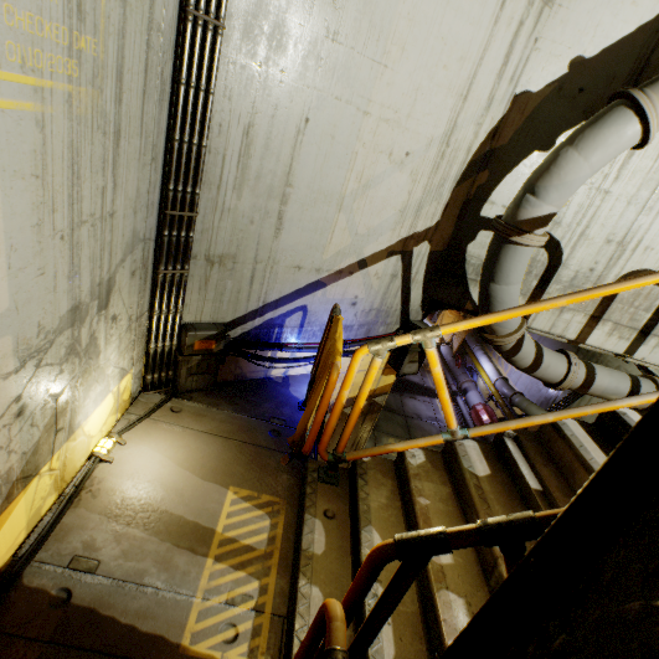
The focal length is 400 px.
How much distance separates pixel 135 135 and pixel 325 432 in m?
2.69

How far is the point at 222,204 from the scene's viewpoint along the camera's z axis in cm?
379

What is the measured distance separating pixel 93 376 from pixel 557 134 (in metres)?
6.02

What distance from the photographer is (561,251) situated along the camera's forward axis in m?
5.95

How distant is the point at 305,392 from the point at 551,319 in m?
4.09

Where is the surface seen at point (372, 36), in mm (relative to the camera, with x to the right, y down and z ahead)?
(394, -2713, 3793)

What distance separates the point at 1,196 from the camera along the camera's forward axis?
66.8 inches

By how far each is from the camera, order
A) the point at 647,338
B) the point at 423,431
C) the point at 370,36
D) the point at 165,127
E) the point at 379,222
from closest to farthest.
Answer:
1. the point at 165,127
2. the point at 370,36
3. the point at 379,222
4. the point at 647,338
5. the point at 423,431

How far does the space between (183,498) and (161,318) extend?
174cm

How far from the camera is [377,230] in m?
5.04

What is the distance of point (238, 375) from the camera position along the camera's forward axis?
5.01 m

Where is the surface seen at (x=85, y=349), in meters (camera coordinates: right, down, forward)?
(-1.77, 0.15, 2.79)

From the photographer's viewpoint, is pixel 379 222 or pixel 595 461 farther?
pixel 379 222

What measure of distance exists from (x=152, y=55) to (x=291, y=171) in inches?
62.5

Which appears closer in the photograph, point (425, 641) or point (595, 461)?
point (425, 641)

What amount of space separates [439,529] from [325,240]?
366cm

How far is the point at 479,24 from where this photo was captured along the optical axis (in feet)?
14.3

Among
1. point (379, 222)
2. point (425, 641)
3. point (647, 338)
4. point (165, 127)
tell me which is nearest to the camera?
point (425, 641)

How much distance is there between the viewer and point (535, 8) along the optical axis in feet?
15.2

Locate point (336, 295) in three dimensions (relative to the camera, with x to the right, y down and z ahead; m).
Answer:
(0.09, -0.43, 5.24)

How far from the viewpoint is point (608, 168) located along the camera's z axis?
18.0 ft

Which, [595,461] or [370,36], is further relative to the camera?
[370,36]

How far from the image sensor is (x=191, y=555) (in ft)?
9.49
